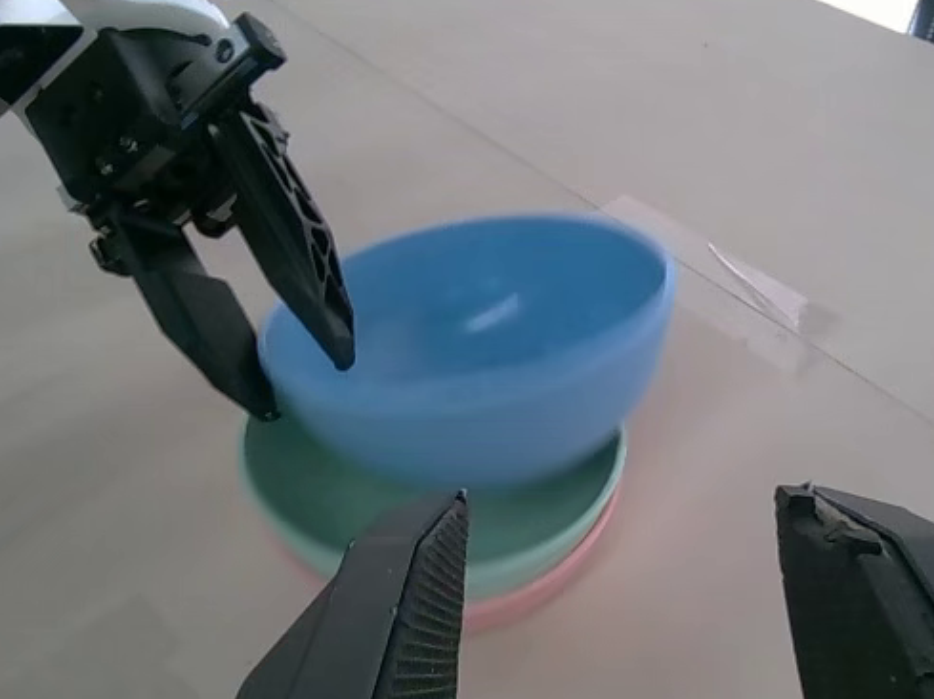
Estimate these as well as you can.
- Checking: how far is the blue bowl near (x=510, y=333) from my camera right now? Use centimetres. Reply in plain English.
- 30.4 centimetres or so.
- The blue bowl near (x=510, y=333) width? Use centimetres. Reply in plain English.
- Around 12.6 centimetres across.
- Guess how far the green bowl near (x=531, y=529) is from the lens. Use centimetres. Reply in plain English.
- I'd say 24.9 centimetres.
